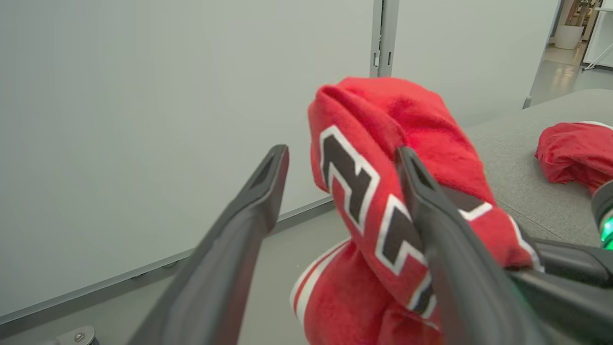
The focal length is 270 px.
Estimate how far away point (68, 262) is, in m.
0.50
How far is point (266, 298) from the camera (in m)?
0.61
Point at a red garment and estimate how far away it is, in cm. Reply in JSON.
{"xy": [583, 155], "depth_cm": 37.7}
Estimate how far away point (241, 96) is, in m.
0.57
